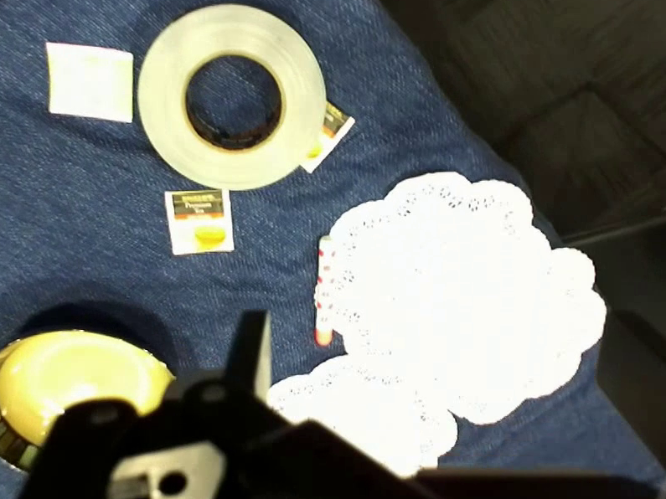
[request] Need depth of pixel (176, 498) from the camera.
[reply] 11.3 centimetres from the camera.
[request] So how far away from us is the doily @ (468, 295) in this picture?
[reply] The doily @ (468, 295) sits about 67.4 centimetres away.
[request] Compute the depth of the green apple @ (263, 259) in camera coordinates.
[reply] This image doesn't seem to have a green apple in it.
